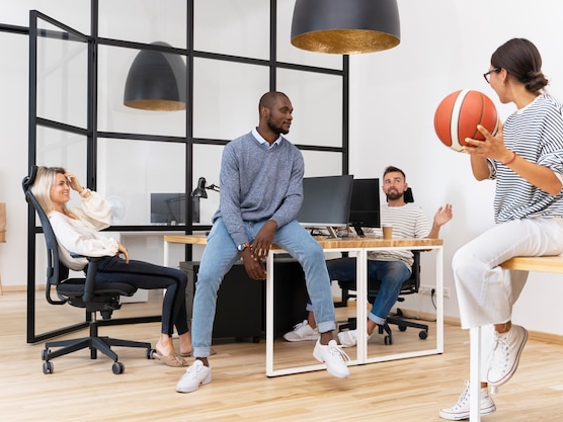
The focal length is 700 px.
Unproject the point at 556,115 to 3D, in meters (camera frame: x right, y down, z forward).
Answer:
(0.96, -0.33, 2.43)

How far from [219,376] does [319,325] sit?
1.97 ft

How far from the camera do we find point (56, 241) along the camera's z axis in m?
3.81

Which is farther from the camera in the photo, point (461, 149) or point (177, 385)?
point (177, 385)

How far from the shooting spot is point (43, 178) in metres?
3.98

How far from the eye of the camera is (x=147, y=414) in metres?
2.95

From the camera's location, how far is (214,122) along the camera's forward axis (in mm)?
5763

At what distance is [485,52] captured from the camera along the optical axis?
5229mm

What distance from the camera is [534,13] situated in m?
4.89

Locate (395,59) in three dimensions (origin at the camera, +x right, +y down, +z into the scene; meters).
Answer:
(1.00, -1.34, 6.13)

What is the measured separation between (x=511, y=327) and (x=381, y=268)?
1937mm

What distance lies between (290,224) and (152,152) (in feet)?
7.19

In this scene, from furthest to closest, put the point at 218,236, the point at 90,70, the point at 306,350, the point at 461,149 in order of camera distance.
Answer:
the point at 90,70
the point at 306,350
the point at 218,236
the point at 461,149

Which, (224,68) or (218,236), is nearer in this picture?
(218,236)

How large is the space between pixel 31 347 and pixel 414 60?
377 cm

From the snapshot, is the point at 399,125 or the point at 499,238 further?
the point at 399,125

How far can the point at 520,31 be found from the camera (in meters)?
4.97

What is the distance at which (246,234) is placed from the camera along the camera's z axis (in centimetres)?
359

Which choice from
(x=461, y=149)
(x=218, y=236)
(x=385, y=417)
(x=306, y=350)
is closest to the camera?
(x=461, y=149)

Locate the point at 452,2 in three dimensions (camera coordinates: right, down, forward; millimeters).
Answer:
(1357, -1659, 5551)

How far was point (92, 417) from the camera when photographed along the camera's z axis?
2.90 m

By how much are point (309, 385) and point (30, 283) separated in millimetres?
2140

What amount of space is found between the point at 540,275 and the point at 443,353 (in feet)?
3.44
